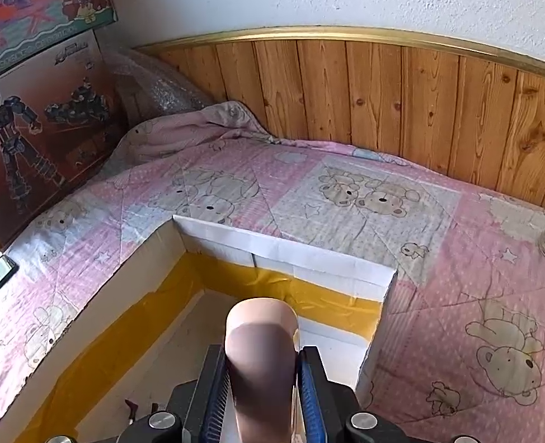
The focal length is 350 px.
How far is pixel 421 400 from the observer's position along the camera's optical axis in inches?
10.48

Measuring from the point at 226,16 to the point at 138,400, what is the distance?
64.5 cm

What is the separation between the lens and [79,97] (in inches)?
26.26

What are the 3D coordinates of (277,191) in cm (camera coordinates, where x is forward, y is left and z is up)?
(55.2, -0.9, 4.8)

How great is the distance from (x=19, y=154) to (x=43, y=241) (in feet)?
0.677

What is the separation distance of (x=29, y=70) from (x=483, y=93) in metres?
0.830

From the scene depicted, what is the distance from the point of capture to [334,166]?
58.7 cm

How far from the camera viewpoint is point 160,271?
0.329m

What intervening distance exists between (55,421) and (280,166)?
20.36 inches

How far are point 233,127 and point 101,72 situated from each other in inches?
14.14

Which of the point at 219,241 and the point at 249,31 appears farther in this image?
the point at 249,31

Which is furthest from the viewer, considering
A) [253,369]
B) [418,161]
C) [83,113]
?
[83,113]

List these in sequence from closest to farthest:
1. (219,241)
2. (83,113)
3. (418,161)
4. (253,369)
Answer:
1. (253,369)
2. (219,241)
3. (418,161)
4. (83,113)

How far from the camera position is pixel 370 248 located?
428mm

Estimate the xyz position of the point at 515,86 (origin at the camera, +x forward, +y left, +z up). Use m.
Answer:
(0.383, -0.352, 0.209)

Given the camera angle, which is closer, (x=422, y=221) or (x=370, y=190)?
(x=422, y=221)

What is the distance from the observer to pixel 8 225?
22.44 inches

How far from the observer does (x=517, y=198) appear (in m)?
0.476

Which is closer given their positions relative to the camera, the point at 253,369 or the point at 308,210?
the point at 253,369

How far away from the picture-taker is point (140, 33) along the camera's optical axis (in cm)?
70.4

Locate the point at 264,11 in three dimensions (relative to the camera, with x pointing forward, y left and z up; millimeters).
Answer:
(535, 11, 379)

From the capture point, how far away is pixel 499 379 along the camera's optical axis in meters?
0.261
